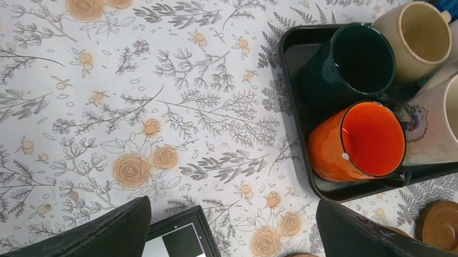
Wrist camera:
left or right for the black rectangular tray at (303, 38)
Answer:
right
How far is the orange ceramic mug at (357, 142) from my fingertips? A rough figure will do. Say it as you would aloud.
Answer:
thirty-one centimetres
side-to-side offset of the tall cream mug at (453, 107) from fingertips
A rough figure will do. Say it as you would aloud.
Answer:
right: twenty-five centimetres
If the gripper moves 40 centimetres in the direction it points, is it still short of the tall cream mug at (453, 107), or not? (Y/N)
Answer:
N
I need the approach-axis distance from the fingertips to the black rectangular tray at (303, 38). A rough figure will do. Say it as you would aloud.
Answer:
thirty-three centimetres
